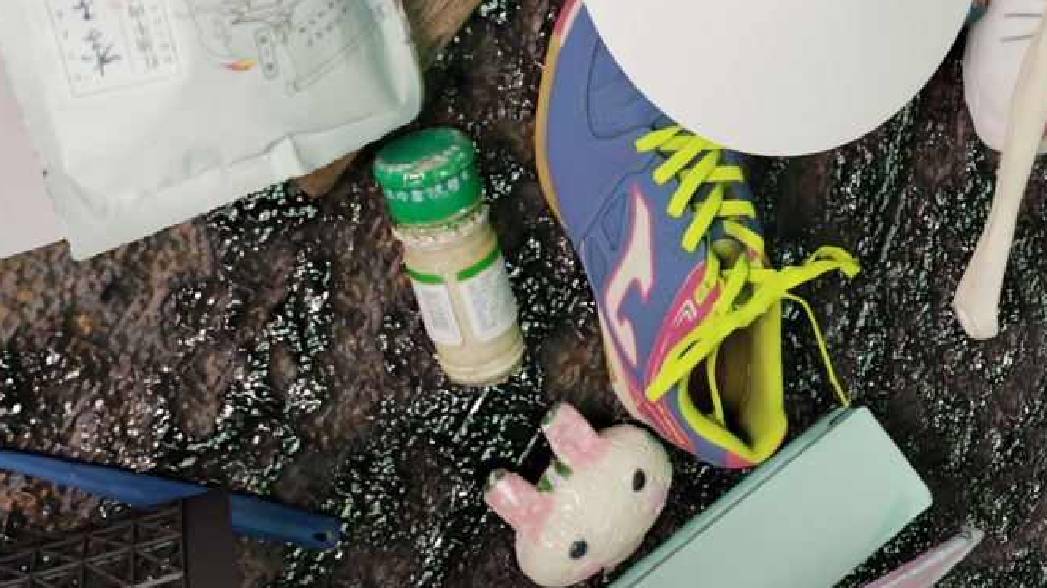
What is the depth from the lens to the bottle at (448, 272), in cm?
60.2
